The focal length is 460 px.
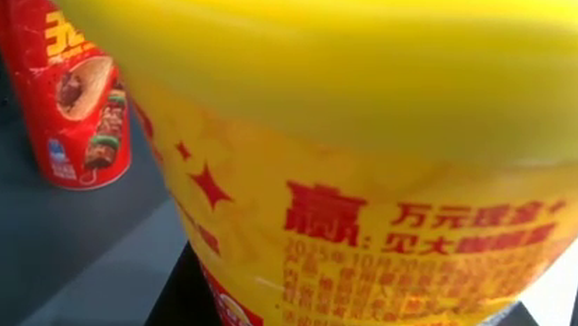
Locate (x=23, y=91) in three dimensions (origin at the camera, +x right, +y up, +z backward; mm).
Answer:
(-152, 41, -265)

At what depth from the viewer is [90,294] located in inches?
10.72

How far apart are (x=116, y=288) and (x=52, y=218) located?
0.236ft

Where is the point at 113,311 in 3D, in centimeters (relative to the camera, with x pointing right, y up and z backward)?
(-10.4, -8.8, -26.8)

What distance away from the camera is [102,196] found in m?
0.33

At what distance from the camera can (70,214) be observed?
1.026 ft

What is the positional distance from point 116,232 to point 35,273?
0.180 ft

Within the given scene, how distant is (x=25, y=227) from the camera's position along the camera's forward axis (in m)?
0.30

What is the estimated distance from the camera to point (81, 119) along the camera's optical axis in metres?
0.29

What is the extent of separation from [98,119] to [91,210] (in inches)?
2.58

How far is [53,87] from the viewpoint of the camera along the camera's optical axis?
26.5 centimetres

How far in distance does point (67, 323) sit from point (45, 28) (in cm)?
16.2

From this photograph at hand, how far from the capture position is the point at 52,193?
32.3 cm

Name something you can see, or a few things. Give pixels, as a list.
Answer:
- can (398, 220)

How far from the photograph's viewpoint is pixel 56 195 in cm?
32.2
